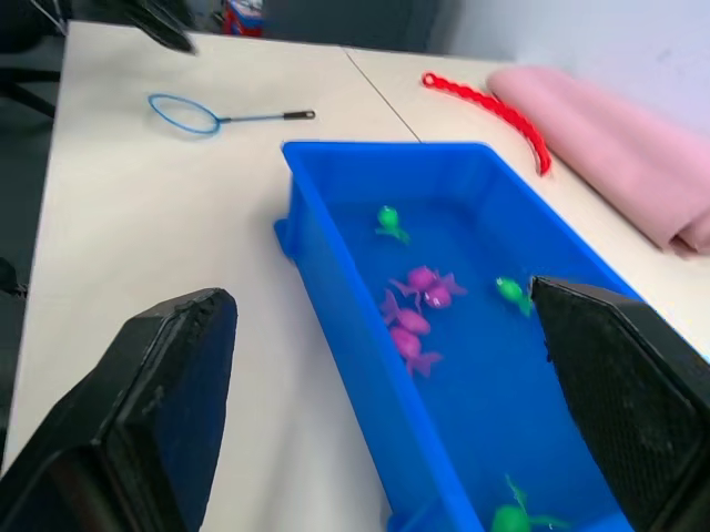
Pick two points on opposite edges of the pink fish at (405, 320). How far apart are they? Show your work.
Real size ≈ 3.7 cm
Endpoints: (382, 302), (421, 334)
Apparent size = √((421 - 382)² + (334 - 302)²) = 50 px
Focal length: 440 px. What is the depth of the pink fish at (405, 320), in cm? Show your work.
Distance from the camera = focal length · real size / apparent size = 440 · 3.7 / 50 = 32.6 cm
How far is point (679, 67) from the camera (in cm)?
66.6
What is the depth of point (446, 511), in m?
0.171
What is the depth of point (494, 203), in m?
0.403
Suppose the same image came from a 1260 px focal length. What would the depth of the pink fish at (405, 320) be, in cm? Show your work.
Distance from the camera = focal length · real size / apparent size = 1260 · 3.7 / 50 = 93.2 cm
